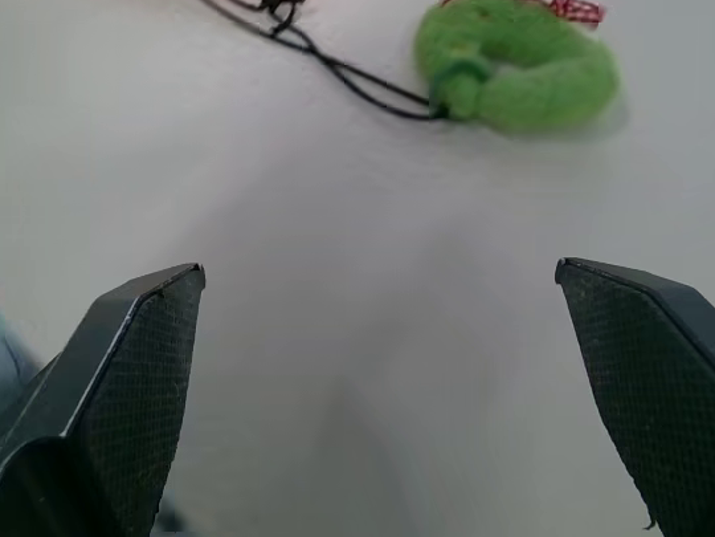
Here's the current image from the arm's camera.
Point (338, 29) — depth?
About 8.9 in
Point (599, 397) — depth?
About 3.6 in
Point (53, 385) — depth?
About 2.4 in
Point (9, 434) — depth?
About 2.2 in
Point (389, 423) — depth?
About 5.5 in
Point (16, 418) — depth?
About 2.2 in
